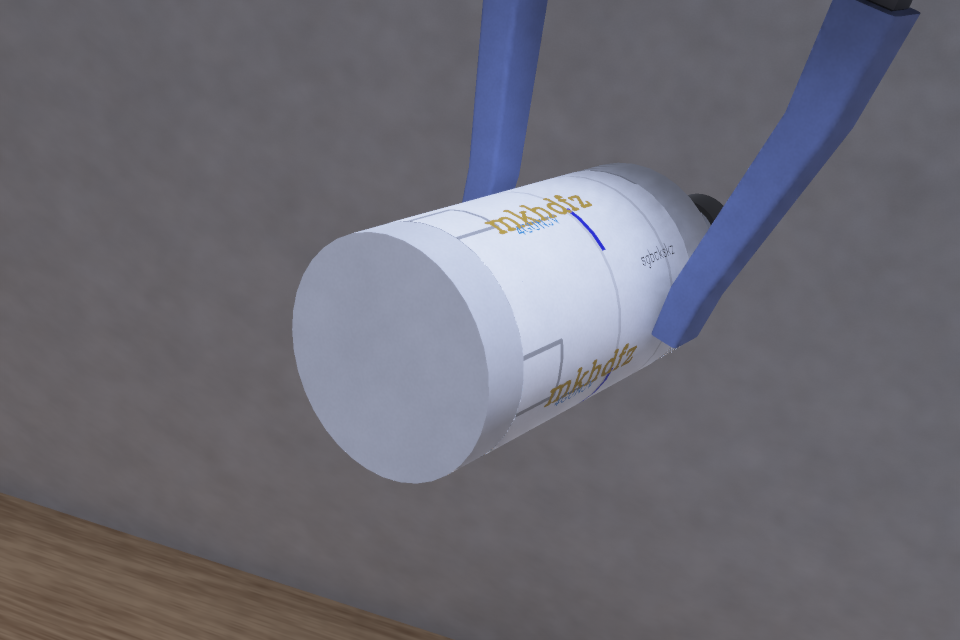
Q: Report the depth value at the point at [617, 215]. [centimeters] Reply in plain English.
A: I'd estimate 35.7cm.
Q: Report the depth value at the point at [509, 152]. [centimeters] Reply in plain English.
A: I'd estimate 38.3cm.
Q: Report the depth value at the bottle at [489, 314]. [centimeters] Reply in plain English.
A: I'd estimate 29.7cm.
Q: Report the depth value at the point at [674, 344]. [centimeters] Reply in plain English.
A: I'd estimate 35.5cm.
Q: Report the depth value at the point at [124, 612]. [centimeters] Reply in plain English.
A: I'd estimate 142.0cm.
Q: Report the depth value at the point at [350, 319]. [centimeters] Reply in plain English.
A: I'd estimate 31.9cm.
